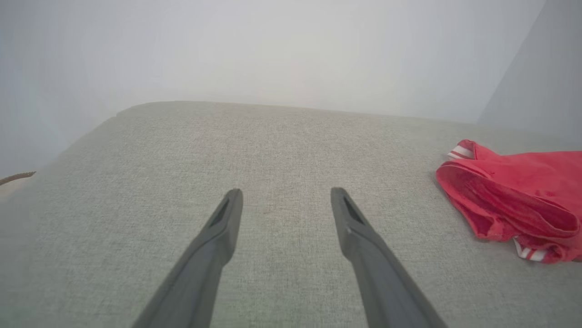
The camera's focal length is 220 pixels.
**Question:** What's the straight distance from point (151,111) over to the garment at pixel (523,196), in millimetres? Use a full sentence.
**Answer:** The straight-line distance between point (151,111) and the garment at pixel (523,196) is 546 millimeters.

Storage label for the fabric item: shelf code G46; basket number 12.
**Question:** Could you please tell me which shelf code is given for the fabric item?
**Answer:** The shelf code given is G46.

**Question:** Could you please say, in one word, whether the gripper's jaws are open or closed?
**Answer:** Open

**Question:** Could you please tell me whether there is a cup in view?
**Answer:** No, there isn't.

**Question:** Estimate the camera's range to the garment at pixel (523,196). Measure in millimetres. Use a full sentence.
**Answer:** From the lens, the garment at pixel (523,196) is about 204 millimeters away.

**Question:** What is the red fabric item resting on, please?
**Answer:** A grey surface.

